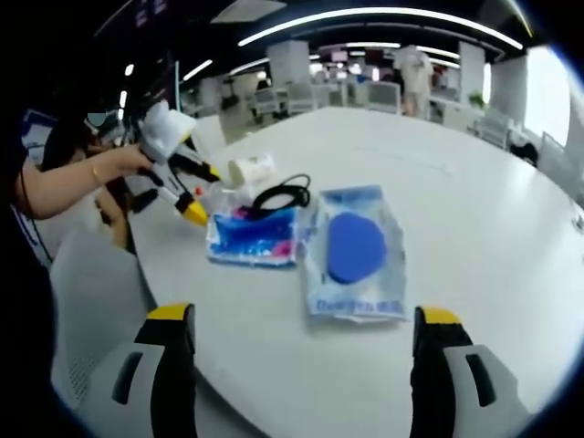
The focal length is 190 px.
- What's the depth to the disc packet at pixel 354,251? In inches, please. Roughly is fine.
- around 9 inches
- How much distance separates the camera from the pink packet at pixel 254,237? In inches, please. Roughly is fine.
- around 11 inches
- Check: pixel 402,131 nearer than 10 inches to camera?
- no
